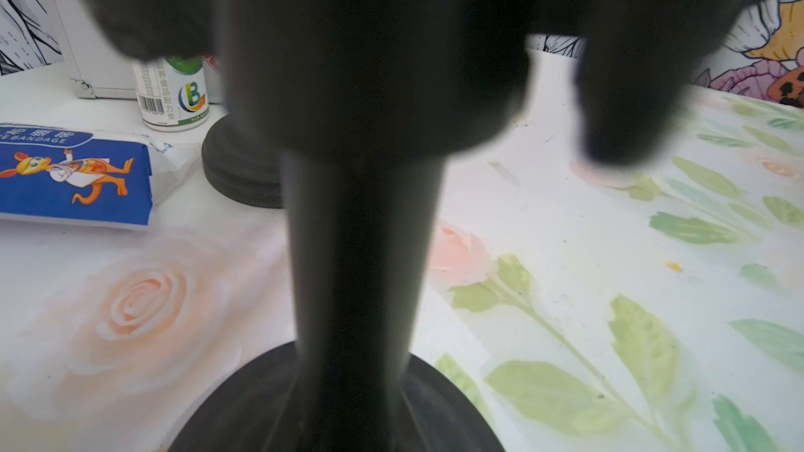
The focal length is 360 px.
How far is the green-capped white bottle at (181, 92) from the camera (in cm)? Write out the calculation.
True span ~ 5.0 cm
Endpoints: (137, 100), (206, 89)
Span in pixels = sqrt((206 - 137)**2 + (100 - 89)**2) = 70 px
Distance = focal length * true span / span in pixels = 360 * 5.0 / 70 = 25.7 cm
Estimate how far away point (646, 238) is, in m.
0.224
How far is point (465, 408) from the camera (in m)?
0.135
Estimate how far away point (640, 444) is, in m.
0.134
